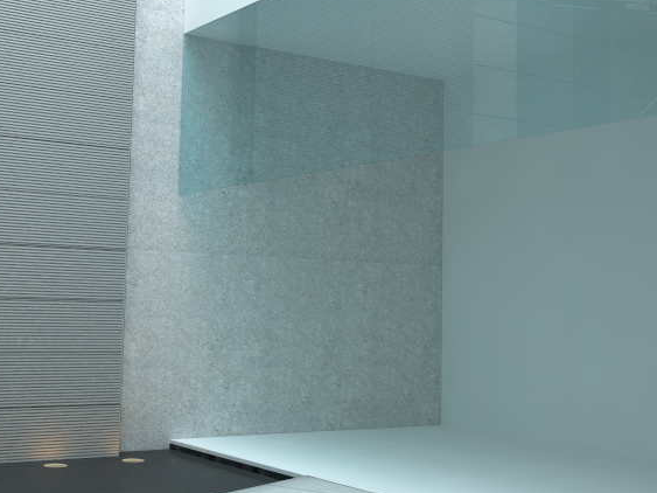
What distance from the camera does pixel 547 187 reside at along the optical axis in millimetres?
7201

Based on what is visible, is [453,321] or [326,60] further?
[453,321]

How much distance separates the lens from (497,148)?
7.61 m

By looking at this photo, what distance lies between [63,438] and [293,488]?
1.72 metres

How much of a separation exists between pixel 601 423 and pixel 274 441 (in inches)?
82.1

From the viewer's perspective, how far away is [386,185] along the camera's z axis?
774cm

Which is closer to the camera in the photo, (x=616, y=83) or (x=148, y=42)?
(x=616, y=83)

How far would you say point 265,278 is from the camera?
709 cm

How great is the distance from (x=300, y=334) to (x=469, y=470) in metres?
1.87

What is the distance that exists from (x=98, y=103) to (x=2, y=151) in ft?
2.22

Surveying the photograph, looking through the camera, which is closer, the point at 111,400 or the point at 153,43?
the point at 111,400

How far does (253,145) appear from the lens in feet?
19.6

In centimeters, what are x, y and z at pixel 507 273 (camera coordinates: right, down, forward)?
(127, 19, 748)

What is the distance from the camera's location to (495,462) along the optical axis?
240 inches

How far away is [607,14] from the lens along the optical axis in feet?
12.9

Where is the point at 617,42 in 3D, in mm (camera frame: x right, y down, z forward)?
(1074, -759, 3897)

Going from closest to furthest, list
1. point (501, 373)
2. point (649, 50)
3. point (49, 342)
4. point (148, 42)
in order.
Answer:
point (649, 50) < point (49, 342) < point (148, 42) < point (501, 373)

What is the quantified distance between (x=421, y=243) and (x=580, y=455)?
209 centimetres

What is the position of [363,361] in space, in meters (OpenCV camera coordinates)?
(0.25, 0.83, 7.55)

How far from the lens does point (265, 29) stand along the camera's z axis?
234 inches

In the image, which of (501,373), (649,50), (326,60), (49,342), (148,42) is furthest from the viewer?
(501,373)

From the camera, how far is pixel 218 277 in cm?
687

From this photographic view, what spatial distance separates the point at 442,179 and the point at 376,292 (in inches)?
43.2
